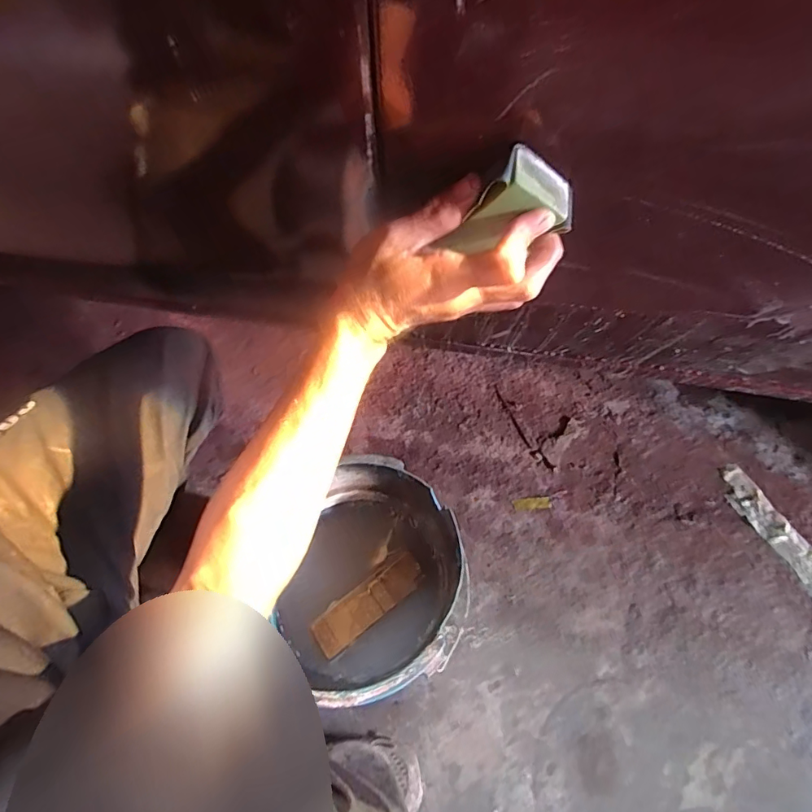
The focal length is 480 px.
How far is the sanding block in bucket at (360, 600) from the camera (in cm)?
62.9
